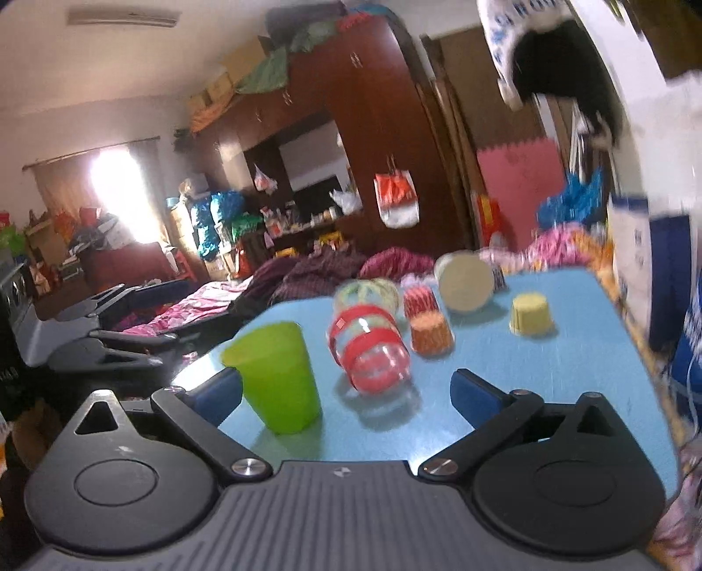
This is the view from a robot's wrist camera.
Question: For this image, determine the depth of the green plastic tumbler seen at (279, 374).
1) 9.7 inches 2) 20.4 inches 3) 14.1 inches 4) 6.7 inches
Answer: 1) 9.7 inches

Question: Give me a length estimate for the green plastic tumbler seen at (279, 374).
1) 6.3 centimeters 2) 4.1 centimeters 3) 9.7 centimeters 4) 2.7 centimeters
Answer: 3) 9.7 centimeters

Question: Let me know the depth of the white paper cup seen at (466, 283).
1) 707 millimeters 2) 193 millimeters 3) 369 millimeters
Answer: 3) 369 millimeters

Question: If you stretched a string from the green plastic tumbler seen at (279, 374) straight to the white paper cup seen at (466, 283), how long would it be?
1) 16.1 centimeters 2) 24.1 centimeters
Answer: 2) 24.1 centimeters

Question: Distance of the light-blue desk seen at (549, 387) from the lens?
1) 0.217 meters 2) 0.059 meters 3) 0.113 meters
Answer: 1) 0.217 meters

